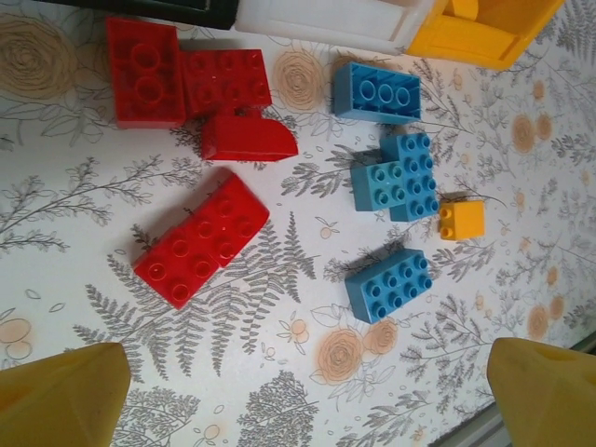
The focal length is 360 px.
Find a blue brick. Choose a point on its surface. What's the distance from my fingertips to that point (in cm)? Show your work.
Where the fingertips would meet: at (308, 356), depth ≈ 9.4 cm
Blue brick: at (394, 281), depth ≈ 25.8 cm
Forward = object depth - fingertip depth = 25.8 - 9.4 = 16.4 cm
Right of the fingertips ≈ 6.5 cm
Down from the fingertips ≈ 0.7 cm
Distance = √(forward² + right² + down²) = √(16.4² + 6.5² + 0.7²) = 17.7 cm
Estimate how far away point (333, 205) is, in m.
0.257
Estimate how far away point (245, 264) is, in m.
0.227
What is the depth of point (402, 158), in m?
0.263
